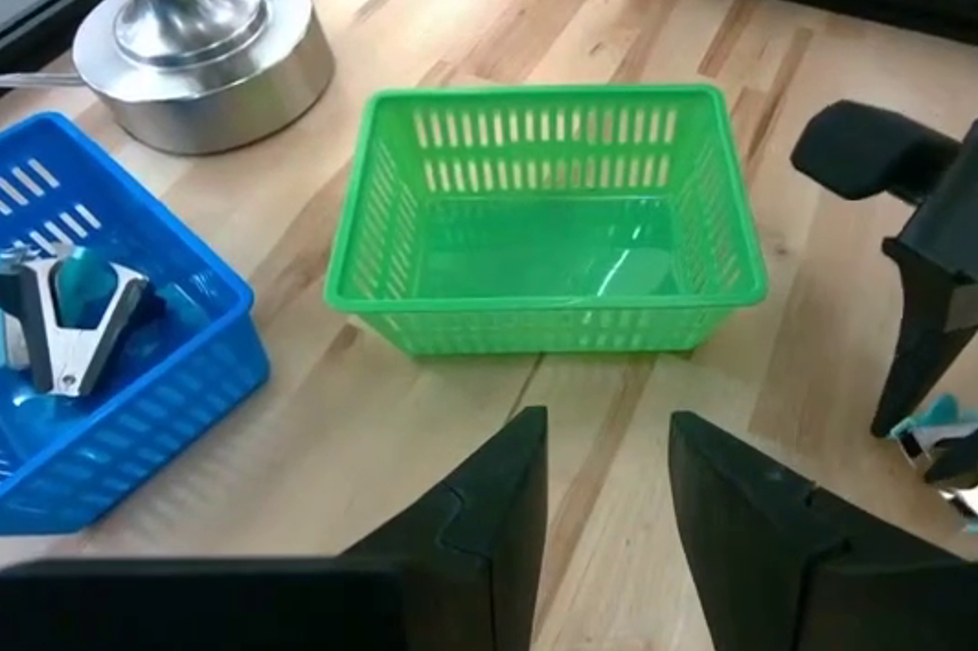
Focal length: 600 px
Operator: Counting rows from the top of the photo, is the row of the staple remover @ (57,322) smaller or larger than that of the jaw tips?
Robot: Smaller.
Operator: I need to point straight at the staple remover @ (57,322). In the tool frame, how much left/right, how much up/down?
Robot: Left 20.5 centimeters, then down 2.0 centimeters.
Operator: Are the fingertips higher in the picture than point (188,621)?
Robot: Yes.
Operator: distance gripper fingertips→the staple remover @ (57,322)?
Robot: Roughly 23.8 centimeters.
